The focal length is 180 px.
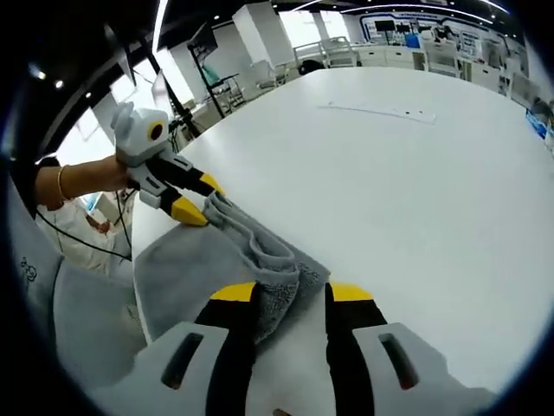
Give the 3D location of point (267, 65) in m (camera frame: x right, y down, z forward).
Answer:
(-0.347, -2.520, 2.674)

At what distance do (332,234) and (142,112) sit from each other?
279 millimetres

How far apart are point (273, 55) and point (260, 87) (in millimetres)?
1350

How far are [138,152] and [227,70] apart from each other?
5053mm

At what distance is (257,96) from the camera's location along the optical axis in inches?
105.22

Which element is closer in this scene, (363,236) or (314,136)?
(363,236)

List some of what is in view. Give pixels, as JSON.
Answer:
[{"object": "grey padded chair", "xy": [86, 321]}]

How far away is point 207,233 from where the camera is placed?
8.01 inches

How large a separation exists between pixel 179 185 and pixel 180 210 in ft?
0.221

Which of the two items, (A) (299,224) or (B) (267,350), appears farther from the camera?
(A) (299,224)

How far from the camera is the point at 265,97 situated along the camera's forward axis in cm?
71.9

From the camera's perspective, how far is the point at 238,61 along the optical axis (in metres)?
3.689

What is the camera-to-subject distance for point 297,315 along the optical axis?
13.3 centimetres

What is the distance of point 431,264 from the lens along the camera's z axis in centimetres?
11.6

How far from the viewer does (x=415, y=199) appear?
0.539ft

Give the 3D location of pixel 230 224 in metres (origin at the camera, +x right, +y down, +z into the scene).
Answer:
(-0.062, 0.024, 0.195)

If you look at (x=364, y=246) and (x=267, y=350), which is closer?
(x=267, y=350)

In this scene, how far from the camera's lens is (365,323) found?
0.061 m
